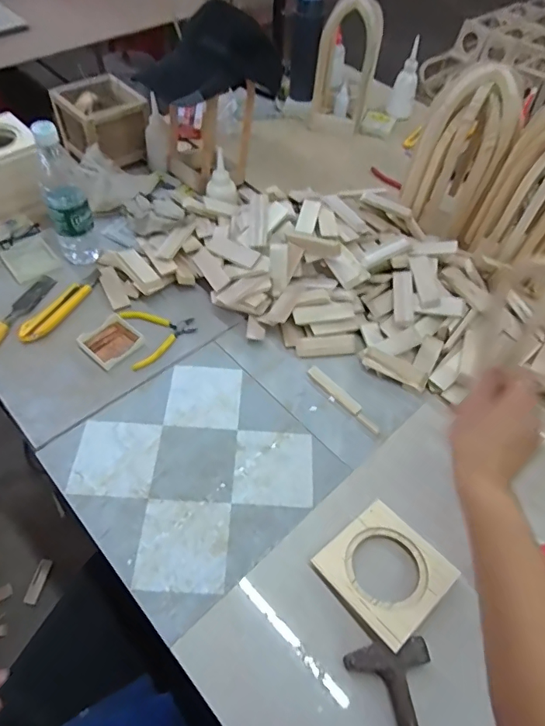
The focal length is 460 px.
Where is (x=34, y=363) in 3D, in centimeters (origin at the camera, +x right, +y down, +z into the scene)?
(-35.5, 0.1, 68.3)

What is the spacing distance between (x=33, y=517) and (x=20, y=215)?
0.789m

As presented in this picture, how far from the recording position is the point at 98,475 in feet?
1.941

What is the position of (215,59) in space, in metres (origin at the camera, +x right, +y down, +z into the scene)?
(-0.101, -0.537, 0.809)

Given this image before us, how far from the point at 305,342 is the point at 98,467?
0.352m

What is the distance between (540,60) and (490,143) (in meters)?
1.455

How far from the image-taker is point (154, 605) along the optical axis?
51.0 centimetres

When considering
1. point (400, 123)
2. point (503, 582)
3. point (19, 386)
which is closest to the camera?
point (503, 582)

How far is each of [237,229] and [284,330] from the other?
19.9cm

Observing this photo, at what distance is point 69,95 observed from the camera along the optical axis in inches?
36.26

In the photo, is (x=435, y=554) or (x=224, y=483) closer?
(x=435, y=554)

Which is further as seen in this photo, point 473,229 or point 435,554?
point 473,229

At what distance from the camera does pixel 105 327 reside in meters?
0.716

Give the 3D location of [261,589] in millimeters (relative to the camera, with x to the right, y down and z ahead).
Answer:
(-13, 262, 528)

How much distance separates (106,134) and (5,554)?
103.4cm

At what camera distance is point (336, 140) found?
3.697ft

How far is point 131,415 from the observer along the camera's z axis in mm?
647

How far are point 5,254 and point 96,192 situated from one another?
7.79 inches

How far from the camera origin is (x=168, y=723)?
549 millimetres

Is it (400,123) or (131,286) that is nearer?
(131,286)

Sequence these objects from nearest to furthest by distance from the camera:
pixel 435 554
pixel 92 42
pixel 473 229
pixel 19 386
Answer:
pixel 435 554 < pixel 19 386 < pixel 473 229 < pixel 92 42

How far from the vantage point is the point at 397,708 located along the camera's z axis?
449mm

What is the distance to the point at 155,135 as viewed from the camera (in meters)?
0.934
